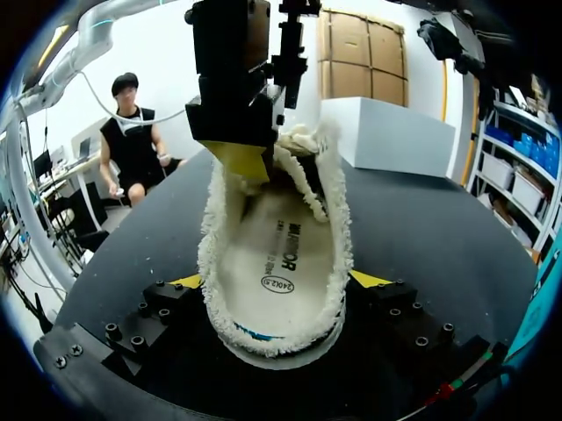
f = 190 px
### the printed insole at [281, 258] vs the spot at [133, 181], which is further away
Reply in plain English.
It's the spot at [133, 181].

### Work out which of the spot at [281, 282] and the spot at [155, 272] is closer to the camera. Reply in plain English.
The spot at [281, 282] sits closer.

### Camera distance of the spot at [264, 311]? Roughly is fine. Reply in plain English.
About 76mm from the camera.

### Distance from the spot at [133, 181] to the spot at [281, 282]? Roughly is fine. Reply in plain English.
1281mm or so.

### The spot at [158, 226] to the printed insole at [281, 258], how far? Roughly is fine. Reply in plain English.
Approximately 155mm.

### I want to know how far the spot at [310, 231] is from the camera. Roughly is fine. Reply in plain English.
That's 125mm.

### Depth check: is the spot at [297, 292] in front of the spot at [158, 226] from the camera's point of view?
Yep

